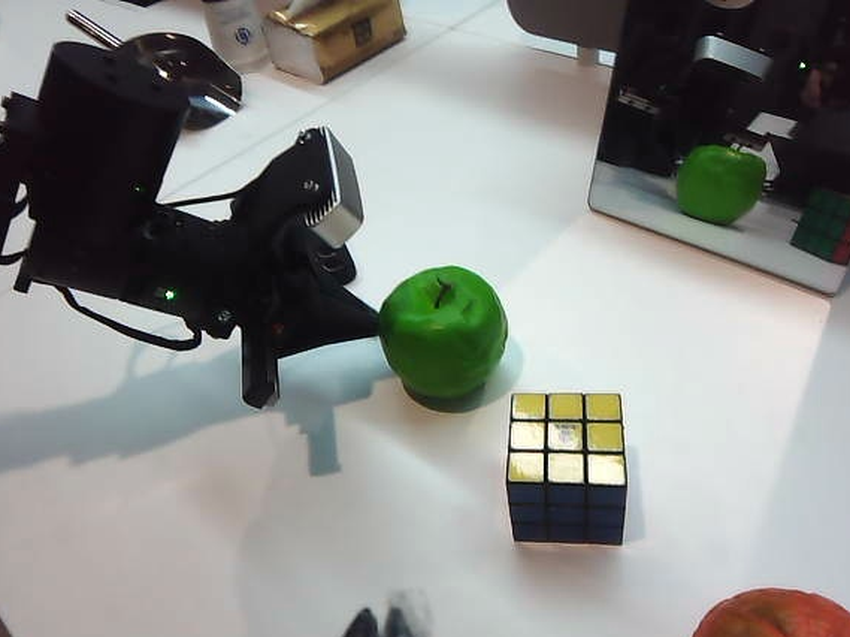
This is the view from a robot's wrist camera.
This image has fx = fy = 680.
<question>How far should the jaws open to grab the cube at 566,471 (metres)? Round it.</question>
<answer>Something like 0.06 metres.</answer>
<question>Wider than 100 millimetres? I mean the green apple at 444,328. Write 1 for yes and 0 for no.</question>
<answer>0</answer>
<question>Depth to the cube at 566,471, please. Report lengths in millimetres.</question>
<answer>About 322 millimetres.</answer>
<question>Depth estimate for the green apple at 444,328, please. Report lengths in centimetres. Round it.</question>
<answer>39 centimetres.</answer>
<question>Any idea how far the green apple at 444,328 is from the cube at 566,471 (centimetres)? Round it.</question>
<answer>Looks like 11 centimetres.</answer>
